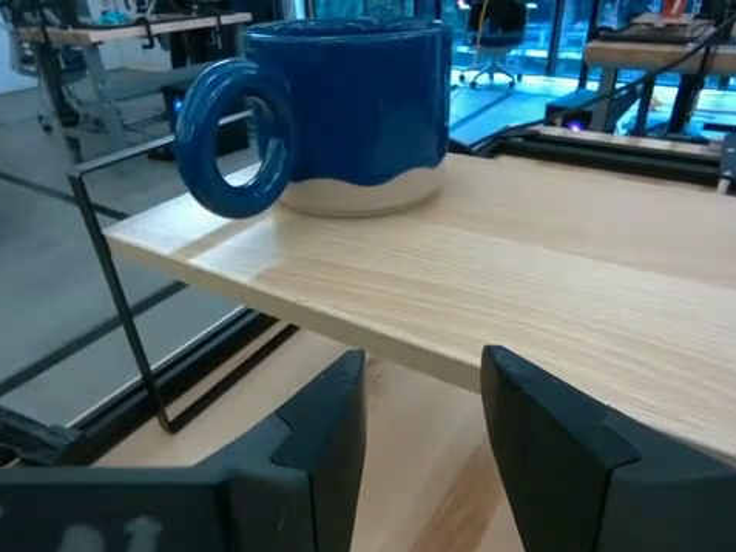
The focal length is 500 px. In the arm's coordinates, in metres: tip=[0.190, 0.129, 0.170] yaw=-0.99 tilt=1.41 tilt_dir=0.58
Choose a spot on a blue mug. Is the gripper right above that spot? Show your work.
Blue mug: at (341, 108)
Spot straight below the gripper: (418, 490)
Gap right in the picture ~ -0.025 m
Gap up in the picture ~ 0.151 m
Picture right, in the arm's axes = (cos(yaw), sin(yaw)) = (cos(-0.99), sin(-0.99)) = (0.549, -0.836)
Picture up, in the arm's axes = (-sin(yaw), cos(yaw)) = (0.836, 0.549)
Move = gap right * picture right + gap up * picture up = -0.025 * (0.549, -0.836) + 0.151 * (0.836, 0.549) = (0.113, 0.104) m
Goal = tip + move = (0.190, 0.129) + (0.113, 0.104) = (0.303, 0.233) m
Distance to move = sqrt(0.113**2 + 0.104**2) = 0.154 m
Lined up (within 0.02 m)? 0.154 >= 0.02, so no
